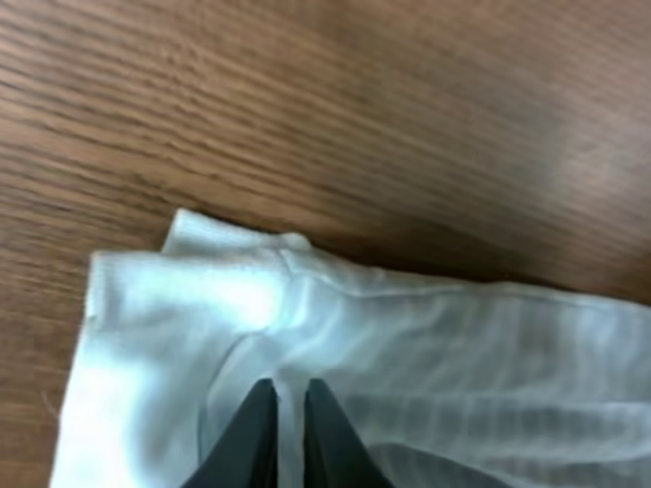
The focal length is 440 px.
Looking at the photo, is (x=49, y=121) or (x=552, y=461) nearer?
(x=49, y=121)

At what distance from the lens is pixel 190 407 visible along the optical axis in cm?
11.4

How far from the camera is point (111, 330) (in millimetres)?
104

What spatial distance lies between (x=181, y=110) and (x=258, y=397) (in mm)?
61

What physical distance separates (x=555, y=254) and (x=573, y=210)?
0.013 m

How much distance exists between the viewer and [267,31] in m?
0.091

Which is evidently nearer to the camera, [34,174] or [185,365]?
[34,174]

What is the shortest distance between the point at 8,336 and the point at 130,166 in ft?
0.177

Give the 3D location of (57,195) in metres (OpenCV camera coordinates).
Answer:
(-0.059, -0.011, 0.093)

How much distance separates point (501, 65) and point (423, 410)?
0.100 m

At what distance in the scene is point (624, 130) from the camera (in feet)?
0.400

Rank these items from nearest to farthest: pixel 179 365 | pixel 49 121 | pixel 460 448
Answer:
pixel 49 121 → pixel 179 365 → pixel 460 448

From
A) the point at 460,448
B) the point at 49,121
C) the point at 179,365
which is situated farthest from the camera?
the point at 460,448

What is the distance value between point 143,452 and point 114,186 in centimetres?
7.1

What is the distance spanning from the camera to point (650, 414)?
0.164m

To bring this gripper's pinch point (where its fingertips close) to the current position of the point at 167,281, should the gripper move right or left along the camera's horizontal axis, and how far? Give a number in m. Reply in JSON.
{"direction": "left", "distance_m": 0.030}

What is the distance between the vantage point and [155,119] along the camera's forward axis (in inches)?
3.62

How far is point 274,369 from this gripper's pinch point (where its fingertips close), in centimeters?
2.4

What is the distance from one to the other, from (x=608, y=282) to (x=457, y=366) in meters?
0.055

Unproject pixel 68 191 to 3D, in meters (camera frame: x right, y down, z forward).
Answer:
(-0.057, -0.012, 0.093)

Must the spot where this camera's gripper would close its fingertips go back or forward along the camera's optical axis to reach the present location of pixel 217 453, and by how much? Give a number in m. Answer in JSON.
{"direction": "back", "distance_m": 0.033}

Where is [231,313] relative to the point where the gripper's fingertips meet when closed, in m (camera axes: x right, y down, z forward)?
(-0.016, -0.017, 0.013)

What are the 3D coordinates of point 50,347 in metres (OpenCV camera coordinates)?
(-0.070, 0.026, 0.106)

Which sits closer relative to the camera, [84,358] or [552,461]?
[84,358]

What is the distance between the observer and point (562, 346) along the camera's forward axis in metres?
0.144

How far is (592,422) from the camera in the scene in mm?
157

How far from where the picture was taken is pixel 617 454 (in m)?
0.166
